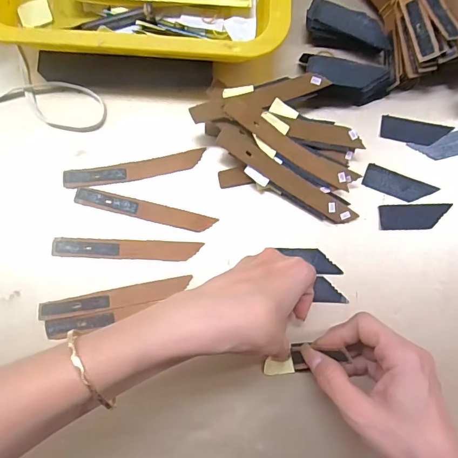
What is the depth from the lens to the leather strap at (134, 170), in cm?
35.3
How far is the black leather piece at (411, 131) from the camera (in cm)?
36.8
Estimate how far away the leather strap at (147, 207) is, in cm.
34.6
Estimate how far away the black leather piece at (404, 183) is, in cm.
35.5
